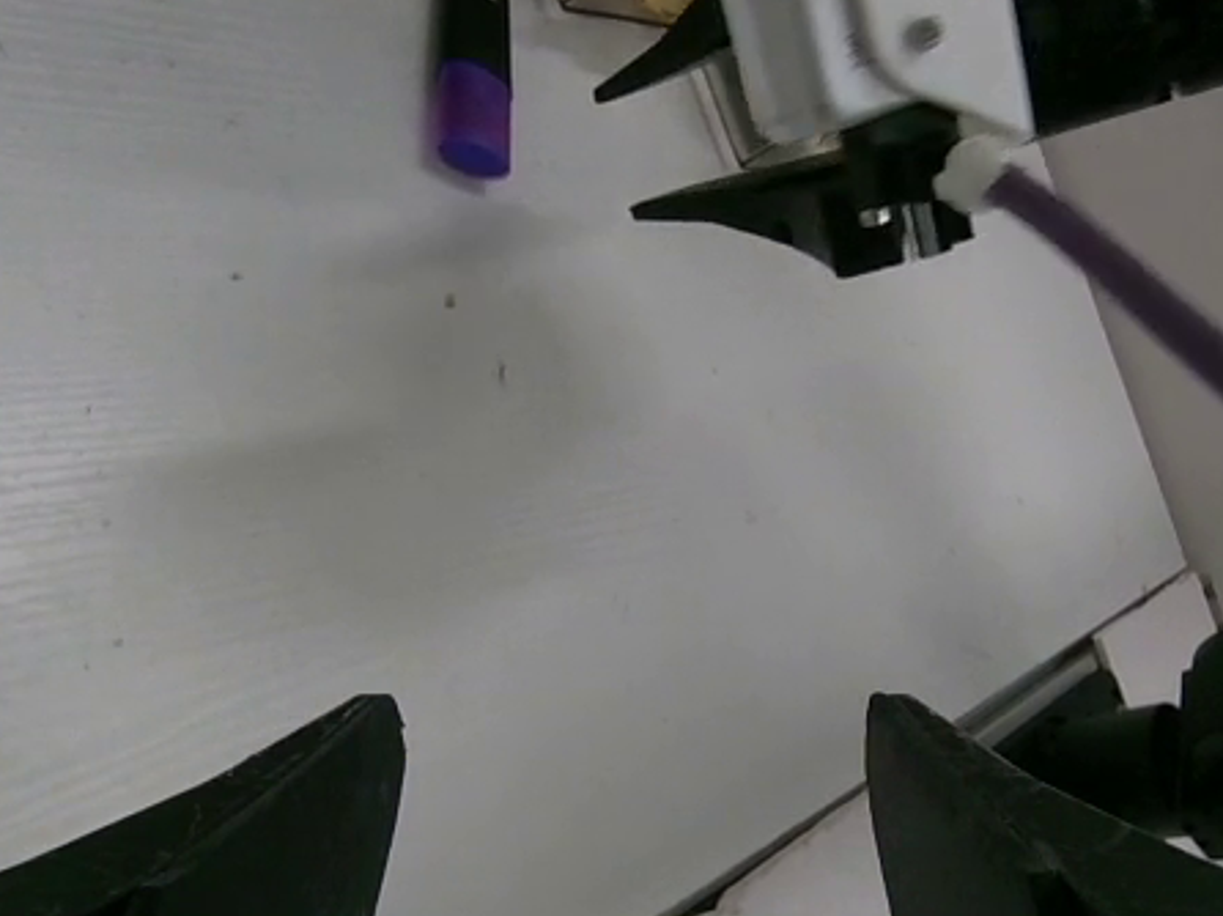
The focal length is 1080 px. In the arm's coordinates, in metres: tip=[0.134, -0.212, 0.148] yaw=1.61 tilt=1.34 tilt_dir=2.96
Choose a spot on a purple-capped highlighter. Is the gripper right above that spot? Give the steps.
Purple-capped highlighter: at (475, 89)
Where the gripper would land: (217, 838)
Offset right in the image ≈ 0.041 m
Offset up in the image ≈ 0.245 m
Image right, in the arm's axes = (cos(yaw), sin(yaw)) = (cos(1.61), sin(1.61)) = (-0.039, 0.999)
Image up, in the arm's axes = (-sin(yaw), cos(yaw)) = (-0.999, -0.039)
Move = offset right × image right + offset up × image up = 0.041 × (-0.039, 0.999) + 0.245 × (-0.999, -0.039) = (-0.246, 0.031) m
New position = tip + move = (0.134, -0.212) + (-0.246, 0.031) = (-0.112, -0.181) m
Distance to move = √((-0.246)² + 0.031²) = 0.248 m
Lined up (within 0.02 m)? 0.248 ≥ 0.02, so no
